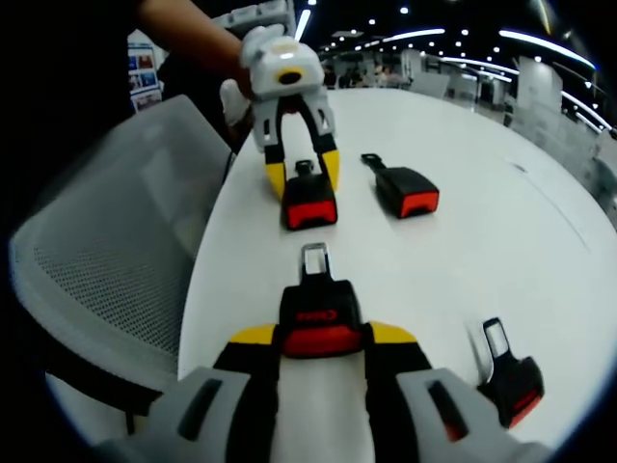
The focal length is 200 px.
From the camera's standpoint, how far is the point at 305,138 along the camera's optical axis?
1.326 ft

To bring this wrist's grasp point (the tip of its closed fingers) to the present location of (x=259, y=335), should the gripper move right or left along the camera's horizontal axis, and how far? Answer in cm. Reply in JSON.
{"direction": "left", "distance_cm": 3.2}

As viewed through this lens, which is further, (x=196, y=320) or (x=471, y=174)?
(x=471, y=174)

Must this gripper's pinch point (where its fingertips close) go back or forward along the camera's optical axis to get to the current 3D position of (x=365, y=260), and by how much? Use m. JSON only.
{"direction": "forward", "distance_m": 0.039}

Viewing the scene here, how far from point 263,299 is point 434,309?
0.426ft

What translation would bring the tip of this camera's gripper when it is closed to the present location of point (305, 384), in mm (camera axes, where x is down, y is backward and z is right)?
(30, 24, -11)

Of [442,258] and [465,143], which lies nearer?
[442,258]

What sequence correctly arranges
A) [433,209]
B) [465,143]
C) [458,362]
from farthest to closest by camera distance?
[465,143], [433,209], [458,362]

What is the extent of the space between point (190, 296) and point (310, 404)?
0.137m

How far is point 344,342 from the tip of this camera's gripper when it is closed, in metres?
0.026

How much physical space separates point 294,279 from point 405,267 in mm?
91

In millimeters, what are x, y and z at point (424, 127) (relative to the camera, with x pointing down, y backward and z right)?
(-288, -428, 288)

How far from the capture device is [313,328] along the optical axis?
0.106 m

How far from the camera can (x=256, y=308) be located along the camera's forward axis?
5.67 inches

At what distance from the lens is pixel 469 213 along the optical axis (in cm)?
18.7

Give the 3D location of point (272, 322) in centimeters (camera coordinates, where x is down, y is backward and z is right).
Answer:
(6.2, -13.5, -3.1)

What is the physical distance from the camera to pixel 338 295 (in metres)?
0.123

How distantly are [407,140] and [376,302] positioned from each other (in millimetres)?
356

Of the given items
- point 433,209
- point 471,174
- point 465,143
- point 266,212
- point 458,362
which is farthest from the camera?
point 465,143

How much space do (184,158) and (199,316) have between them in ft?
0.938

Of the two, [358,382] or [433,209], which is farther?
[433,209]

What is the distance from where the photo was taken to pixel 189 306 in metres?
0.148

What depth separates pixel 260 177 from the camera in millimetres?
293

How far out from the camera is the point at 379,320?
0.126m

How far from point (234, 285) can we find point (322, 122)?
19.9cm

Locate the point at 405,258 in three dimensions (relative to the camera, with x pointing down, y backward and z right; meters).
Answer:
(0.019, -0.160, 0.075)

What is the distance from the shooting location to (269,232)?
0.664 feet
